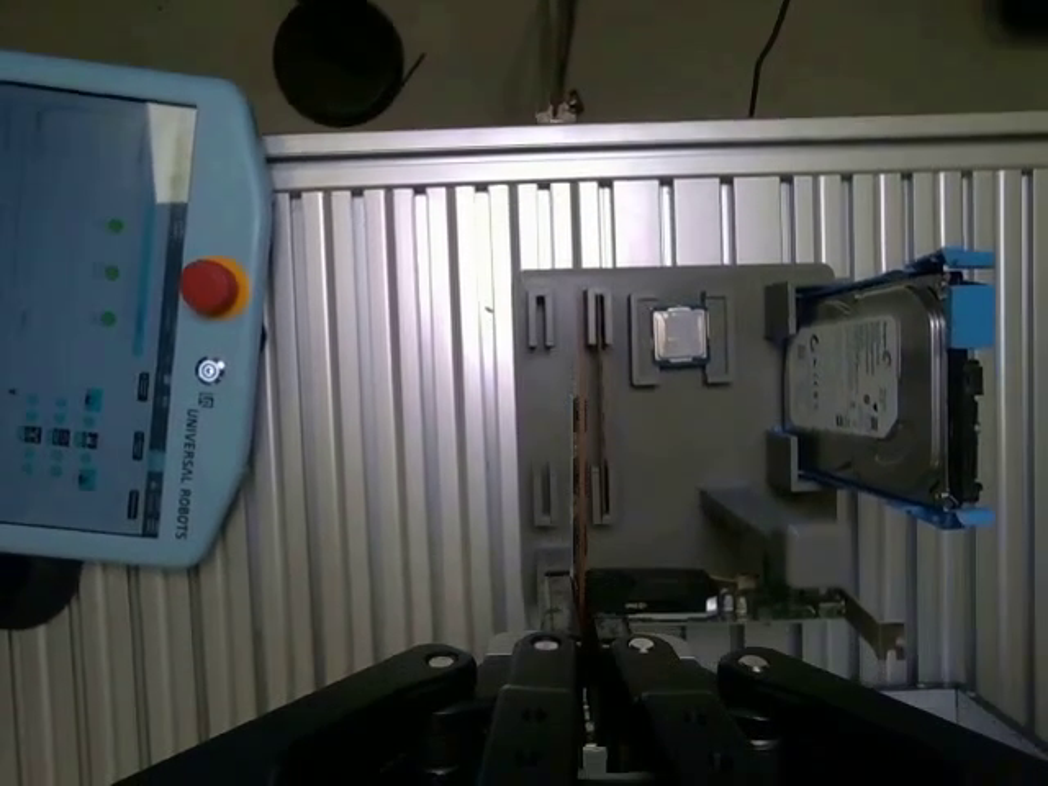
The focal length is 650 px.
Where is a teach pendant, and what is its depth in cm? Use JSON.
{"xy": [115, 313], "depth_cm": 38.6}
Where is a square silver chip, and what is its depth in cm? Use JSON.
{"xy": [680, 333], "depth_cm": 40.2}
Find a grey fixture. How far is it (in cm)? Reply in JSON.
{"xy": [688, 475], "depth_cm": 41.7}
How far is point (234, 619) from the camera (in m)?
0.423
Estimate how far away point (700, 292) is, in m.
0.409
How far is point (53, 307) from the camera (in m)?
0.385
